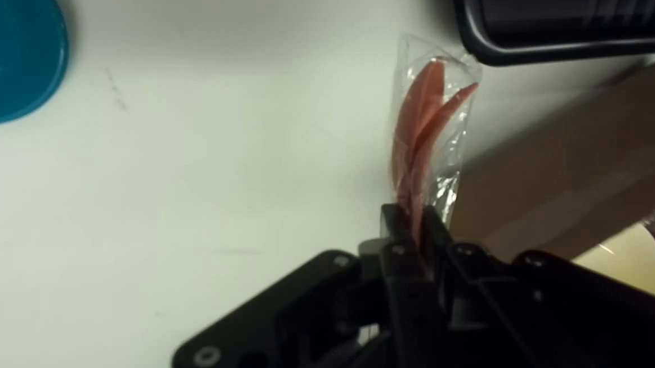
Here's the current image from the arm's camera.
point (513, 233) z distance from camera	25.1 cm
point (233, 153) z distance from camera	26.6 cm
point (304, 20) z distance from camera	23.9 cm
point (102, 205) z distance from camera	25.9 cm
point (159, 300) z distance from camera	30.4 cm
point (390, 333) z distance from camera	8.9 cm
